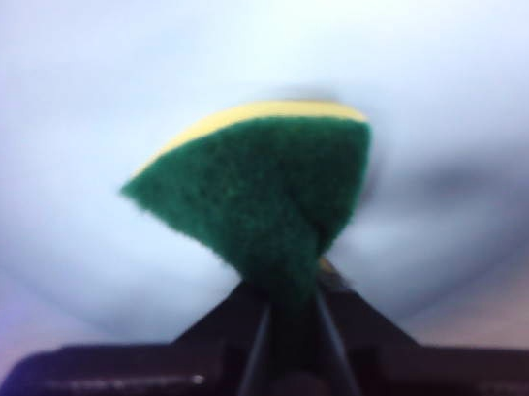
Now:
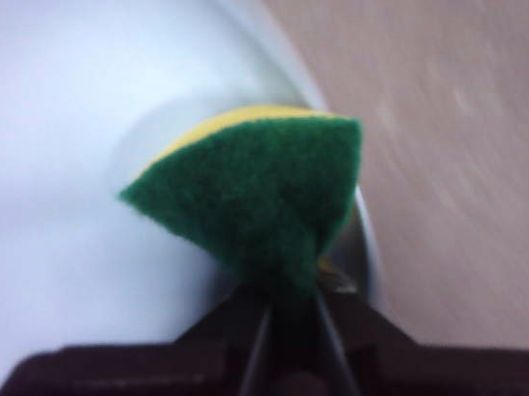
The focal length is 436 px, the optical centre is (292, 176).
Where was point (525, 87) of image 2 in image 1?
out of view
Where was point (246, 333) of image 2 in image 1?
on the gripper
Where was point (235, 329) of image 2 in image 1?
on the gripper
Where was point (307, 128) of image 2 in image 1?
moved
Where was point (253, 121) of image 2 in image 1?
moved
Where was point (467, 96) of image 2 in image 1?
out of view
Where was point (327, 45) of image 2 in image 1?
out of view
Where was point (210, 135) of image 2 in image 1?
moved
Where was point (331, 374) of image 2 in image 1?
on the gripper
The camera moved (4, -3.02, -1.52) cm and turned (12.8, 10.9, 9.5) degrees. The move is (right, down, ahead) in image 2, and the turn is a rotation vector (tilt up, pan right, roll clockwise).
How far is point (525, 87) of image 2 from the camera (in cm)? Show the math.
Same point in image 1: out of view, so can't triangulate
Depth ≈ 46.2 cm
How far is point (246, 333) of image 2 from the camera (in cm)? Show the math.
Same point in image 1: it moves with the camera, so can't triangulate
Depth ≈ 8.3 cm
